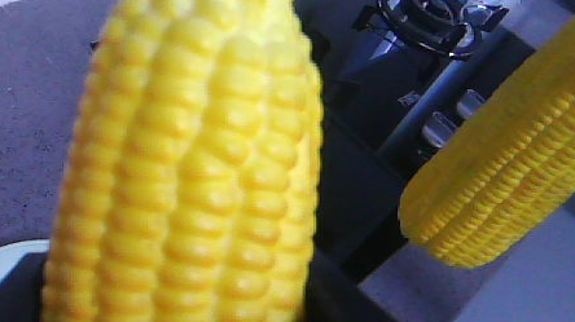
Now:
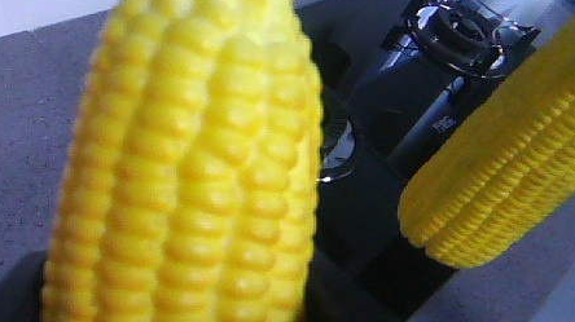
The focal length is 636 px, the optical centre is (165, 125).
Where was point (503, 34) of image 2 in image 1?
[471, 12]
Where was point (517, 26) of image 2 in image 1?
[485, 5]
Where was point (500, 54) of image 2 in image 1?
[467, 32]
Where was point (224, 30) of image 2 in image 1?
moved
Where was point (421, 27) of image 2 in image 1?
[392, 8]
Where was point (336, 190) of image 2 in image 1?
hidden
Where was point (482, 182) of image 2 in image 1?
moved
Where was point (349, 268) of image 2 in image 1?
hidden
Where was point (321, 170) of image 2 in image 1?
hidden
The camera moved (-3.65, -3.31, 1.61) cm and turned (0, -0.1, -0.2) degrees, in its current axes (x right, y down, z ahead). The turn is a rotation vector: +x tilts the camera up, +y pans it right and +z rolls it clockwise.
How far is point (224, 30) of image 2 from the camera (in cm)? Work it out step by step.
Same point in image 1: it moved, so can't triangulate
Estimated depth ~ 8.9 cm
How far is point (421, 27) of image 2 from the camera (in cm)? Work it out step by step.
Same point in image 1: (392, 8)
Lens distortion: small
With the camera's turn undone = (392, 8) rotated by (0, 0.1, 0.2) degrees = (394, 9)
Shift in x = 394 - 421 = -27 px
Pixels from centre = 394 - 165 = 229 px
Depth = (focal length * move right - pixels from centre * move ahead) / shift = (636 * (-3.65) - 229 * 1.61) / (-27) = (-2321.4 - 368.69) / (-27) = -2690.09 / (-27) = 99.6 cm
